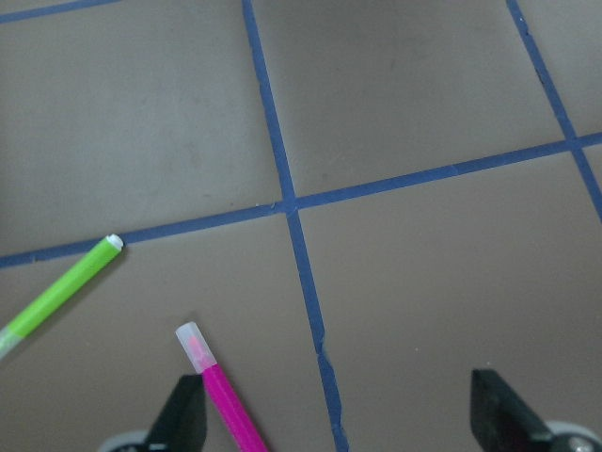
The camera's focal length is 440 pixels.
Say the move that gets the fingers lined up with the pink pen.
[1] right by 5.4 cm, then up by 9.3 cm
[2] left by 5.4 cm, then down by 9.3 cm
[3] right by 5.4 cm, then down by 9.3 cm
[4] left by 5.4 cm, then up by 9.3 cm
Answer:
[2]
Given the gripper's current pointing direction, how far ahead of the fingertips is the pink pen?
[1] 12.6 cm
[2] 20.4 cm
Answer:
[1]
